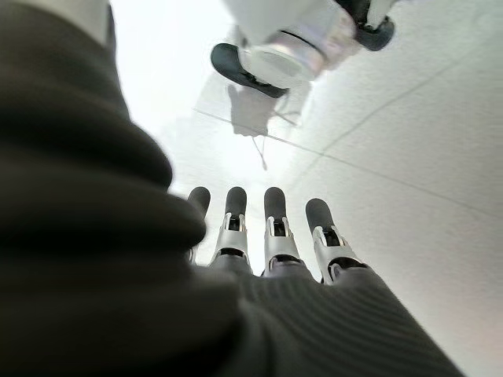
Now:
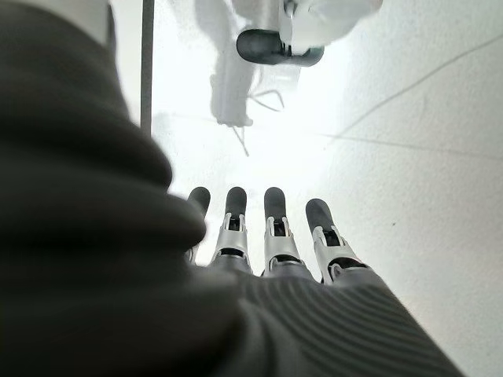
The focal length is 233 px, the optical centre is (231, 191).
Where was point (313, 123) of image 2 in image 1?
[214, 112]
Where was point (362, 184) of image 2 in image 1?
[255, 180]
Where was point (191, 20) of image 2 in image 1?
out of view
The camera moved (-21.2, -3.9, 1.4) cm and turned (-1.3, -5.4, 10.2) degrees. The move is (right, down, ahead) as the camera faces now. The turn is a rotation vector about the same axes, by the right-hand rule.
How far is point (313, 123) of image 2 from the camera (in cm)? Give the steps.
In image 1: (214, 112)
Lens distortion: small
Without the rotation = (214, 112) rotated by (1.3, 5.4, -10.2) degrees = (222, 109)
Parallax in x = 222 − 313 = -91 px
Pixels from centre = 222 − 231 = -9 px
Depth = (focal length × move right − pixels from centre × move ahead) / parallax = (233 × (-21.2) − (-9) × 1.4) / (-91) = (-4939.6 − (-12.6)) / (-91) = -4927 / (-91) = 54.1 cm
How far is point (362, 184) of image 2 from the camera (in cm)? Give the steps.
In image 1: (255, 180)
Lens distortion: small
Without the rotation = (255, 180) rotated by (1.3, 5.4, -10.2) degrees = (275, 168)
Parallax in x = 275 − 362 = -87 px
Pixels from centre = 275 − 231 = 44 px
Depth = (focal length × move right − pixels from centre × move ahead) / parallax = (233 × (-21.2) − 44 × 1.4) / (-87) = (-4939.6 − 61.6) / (-87) = -5001.2 / (-87) = 57.5 cm
